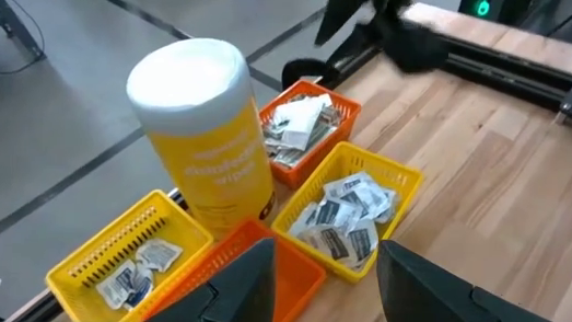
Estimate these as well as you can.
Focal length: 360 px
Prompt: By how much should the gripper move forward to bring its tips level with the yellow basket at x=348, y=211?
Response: 27.2 cm

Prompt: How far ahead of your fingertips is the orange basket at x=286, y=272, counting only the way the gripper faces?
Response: 25.5 cm

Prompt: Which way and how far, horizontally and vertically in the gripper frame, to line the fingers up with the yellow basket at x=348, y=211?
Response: right by 5.1 cm; down by 9.5 cm

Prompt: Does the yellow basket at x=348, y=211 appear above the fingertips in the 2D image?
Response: yes

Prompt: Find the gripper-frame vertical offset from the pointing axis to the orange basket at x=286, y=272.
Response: down by 16.2 cm

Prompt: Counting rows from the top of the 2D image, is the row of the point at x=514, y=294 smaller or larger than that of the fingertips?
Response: larger

